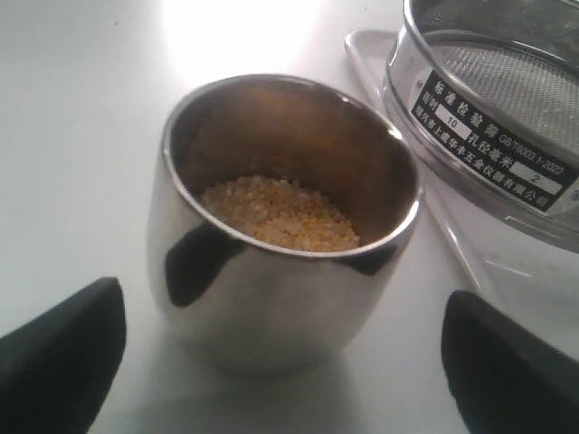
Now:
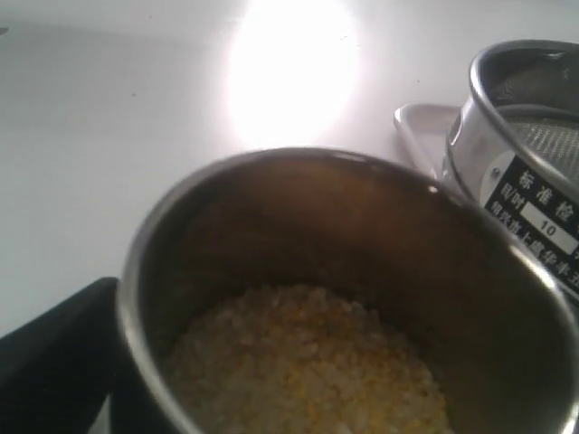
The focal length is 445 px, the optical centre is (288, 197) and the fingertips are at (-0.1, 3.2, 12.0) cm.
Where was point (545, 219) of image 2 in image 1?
[451, 115]
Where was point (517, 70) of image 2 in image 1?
[443, 1]
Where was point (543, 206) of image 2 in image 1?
[449, 106]
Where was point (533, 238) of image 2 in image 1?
[443, 130]
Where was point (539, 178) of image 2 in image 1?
[447, 86]
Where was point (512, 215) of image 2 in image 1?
[429, 115]
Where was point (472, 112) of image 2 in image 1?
[404, 36]
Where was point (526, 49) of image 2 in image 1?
out of view
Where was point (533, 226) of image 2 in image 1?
[443, 122]
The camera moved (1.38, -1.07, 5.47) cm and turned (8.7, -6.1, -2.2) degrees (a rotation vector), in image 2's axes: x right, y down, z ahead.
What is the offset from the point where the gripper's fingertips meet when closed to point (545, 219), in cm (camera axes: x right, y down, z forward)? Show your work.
Same point in image 1: (451, 115)
Lens distortion: small
Without the rotation = (451, 115) rotated by (-8.7, 6.1, 2.2) degrees = (506, 189)
Parallax in x = 506 − 545 = -39 px
Pixels from centre = 506 − 288 = 218 px
Depth = (focal length × move right − pixels from centre × move ahead) ÷ parallax = (445 × 1.38 − 218 × 5.47) ÷ (-39) = (614.1 − 1192.46) ÷ (-39) = -578.36 ÷ (-39) = 14.8 cm
Right of the camera = (x − centre x) × depth ÷ focal length = (545 − 288) × 14.8 ÷ 445 = 8.5 cm
Down from the camera = (y − centre y) × depth ÷ focal length = (219 − 197) × 14.8 ÷ 445 = 0.7 cm
Offset = (right, down, depth) − fingertips = (8.5, 0.7, 14.8) − (-0.1, 3.2, 12.0) = (8.6, -2.5, 2.8) cm
Would closing now pinch that exact spot? no
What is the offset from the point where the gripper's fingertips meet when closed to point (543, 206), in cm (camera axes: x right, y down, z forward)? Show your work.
Same point in image 1: (449, 106)
Lens distortion: small
Without the rotation = (449, 106) rotated by (-8.7, 6.1, 2.2) degrees = (504, 180)
Parallax in x = 504 − 543 = -39 px
Pixels from centre = 504 − 288 = 216 px
Depth = (focal length × move right − pixels from centre × move ahead) ÷ parallax = (445 × 1.38 − 216 × 5.47) ÷ (-39) = (614.1 − 1181.52) ÷ (-39) = -567.42 ÷ (-39) = 14.5 cm
Right of the camera = (x − centre x) × depth ÷ focal length = (543 − 288) × 14.5 ÷ 445 = 8.3 cm
Down from the camera = (y − centre y) × depth ÷ focal length = (206 − 197) × 14.5 ÷ 445 = 0.3 cm
Offset = (right, down, depth) − fingertips = (8.3, 0.3, 14.5) − (-0.1, 3.2, 12.0) = (8.4, -2.9, 2.5) cm
Would closing now pinch that exact spot? no
